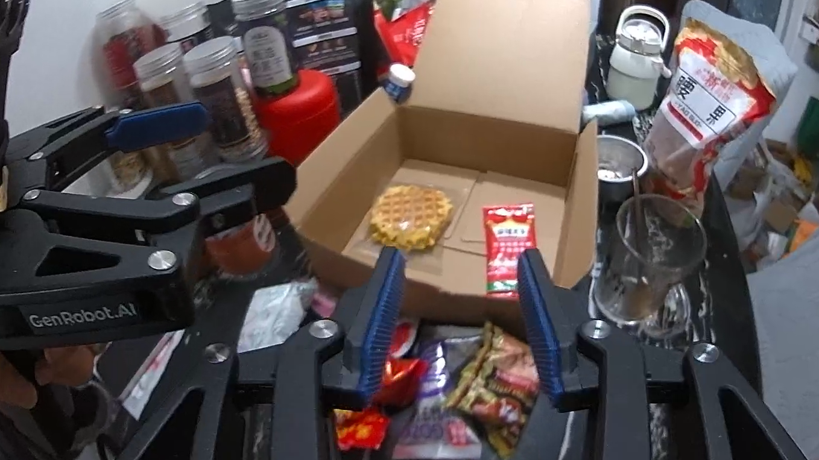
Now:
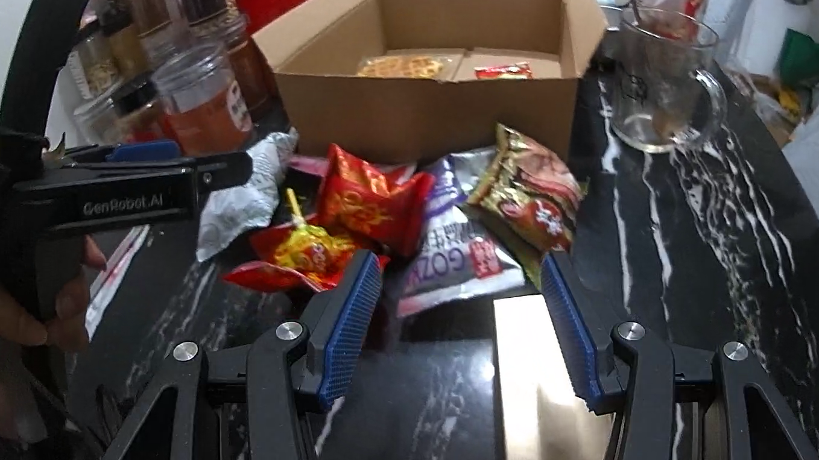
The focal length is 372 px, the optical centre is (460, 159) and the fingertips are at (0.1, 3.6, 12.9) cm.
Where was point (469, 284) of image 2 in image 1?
[444, 448]
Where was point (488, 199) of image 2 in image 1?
[464, 400]
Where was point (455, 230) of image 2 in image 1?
[438, 411]
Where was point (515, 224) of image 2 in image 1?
[482, 418]
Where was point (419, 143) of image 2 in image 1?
[422, 309]
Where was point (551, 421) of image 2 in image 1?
out of view
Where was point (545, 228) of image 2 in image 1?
[504, 419]
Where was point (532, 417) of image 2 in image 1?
out of view
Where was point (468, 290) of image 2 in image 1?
[442, 452]
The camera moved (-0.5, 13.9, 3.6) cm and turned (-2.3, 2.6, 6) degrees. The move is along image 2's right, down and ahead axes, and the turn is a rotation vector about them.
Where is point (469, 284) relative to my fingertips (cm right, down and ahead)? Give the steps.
Same point in image 1: (444, 448)
Lens distortion: too large to triangulate
Depth ≈ 18.1 cm
Right of the camera ≈ 0.5 cm
Down from the camera ≈ 6.3 cm
Offset = (right, down, depth) - fingertips = (0.5, 6.3, 18.1) - (0.1, 3.6, 12.9) = (0.4, 2.7, 5.2) cm
If I closed now, would that point be between the fingertips? no
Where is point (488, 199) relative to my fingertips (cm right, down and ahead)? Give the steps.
Same point in image 1: (464, 400)
Lens distortion: too large to triangulate
Depth ≈ 19.6 cm
Right of the camera = (x - centre x) · depth / focal length = (488 - 460) · 19.6 / 372 = 1.5 cm
Down from the camera = (y - centre y) · depth / focal length = (199 - 159) · 19.6 / 372 = 2.1 cm
Offset = (right, down, depth) - fingertips = (1.5, 2.1, 19.6) - (0.1, 3.6, 12.9) = (1.4, -1.5, 6.7) cm
If I closed now, would that point be between the fingertips? no
